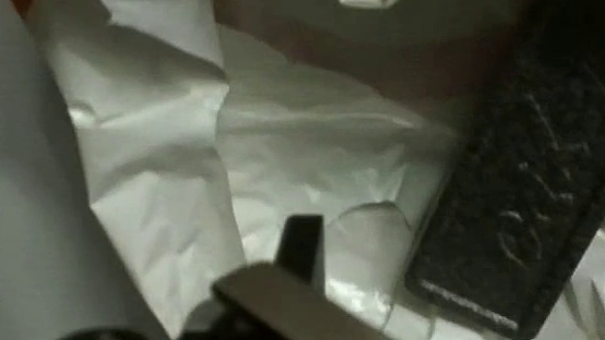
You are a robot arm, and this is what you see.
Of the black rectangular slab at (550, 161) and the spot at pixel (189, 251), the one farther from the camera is the spot at pixel (189, 251).
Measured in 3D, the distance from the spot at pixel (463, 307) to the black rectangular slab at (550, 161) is 2.5in.
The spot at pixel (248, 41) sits 11.4in from the camera.
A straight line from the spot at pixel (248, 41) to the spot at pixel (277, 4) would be 0.7in long.
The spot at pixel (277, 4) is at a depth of 11.0in.
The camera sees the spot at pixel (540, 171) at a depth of 9.7in.
